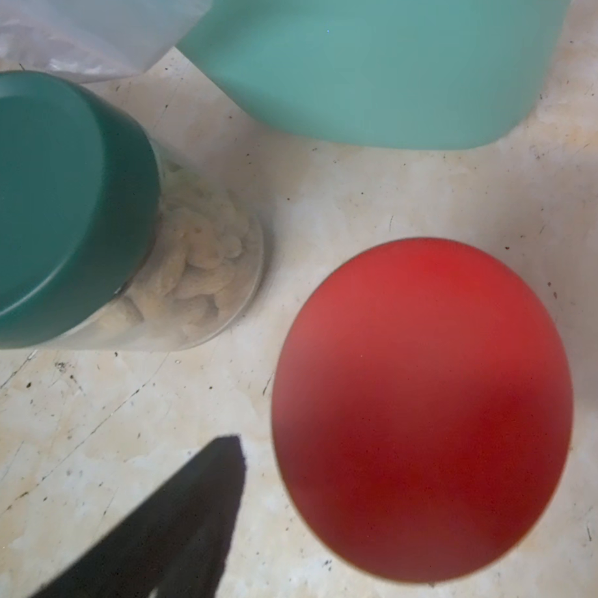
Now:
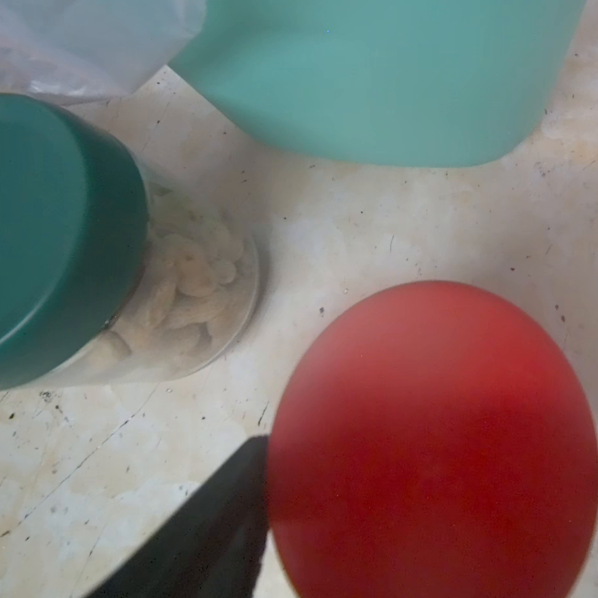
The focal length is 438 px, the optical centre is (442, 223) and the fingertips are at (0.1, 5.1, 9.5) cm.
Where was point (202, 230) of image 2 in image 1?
[210, 206]
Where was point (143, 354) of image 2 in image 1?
[154, 321]
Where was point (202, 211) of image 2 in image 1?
[210, 188]
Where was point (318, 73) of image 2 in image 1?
[320, 54]
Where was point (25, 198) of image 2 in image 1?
[46, 168]
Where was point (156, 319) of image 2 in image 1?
[167, 286]
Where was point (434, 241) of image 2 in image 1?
[431, 221]
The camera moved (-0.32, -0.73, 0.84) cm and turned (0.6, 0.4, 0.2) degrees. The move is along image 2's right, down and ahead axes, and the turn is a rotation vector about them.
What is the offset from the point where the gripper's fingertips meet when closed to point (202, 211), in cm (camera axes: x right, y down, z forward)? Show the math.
Match in image 1: (210, 188)
Lens distortion: small, but non-square pixels can throw off triangulation
Depth ≈ 18.2 cm
Right of the camera = (x - centre x) · depth / focal length = (202 - 442) · 18.2 / 438 = -10.0 cm
Down from the camera = (y - centre y) · depth / focal length = (211 - 223) · 18.2 / 438 = -0.5 cm
From the fingertips = (right, down, depth) - fingertips = (-10.0, -0.5, 18.2) - (0.1, 5.1, 9.5) = (-10.1, -5.6, 8.7) cm
Is that point where the fingertips would close? no
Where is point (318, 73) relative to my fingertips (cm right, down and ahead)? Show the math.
Match in image 1: (320, 54)
Lens distortion: small, but non-square pixels can throw off triangulation
Depth ≈ 14.8 cm
Right of the camera ≈ -4.2 cm
Down from the camera ≈ -4.7 cm
From the fingertips = (right, down, depth) - fingertips = (-4.2, -4.7, 14.8) - (0.1, 5.1, 9.5) = (-4.3, -9.8, 5.3) cm
Is that point where the fingertips would close? no
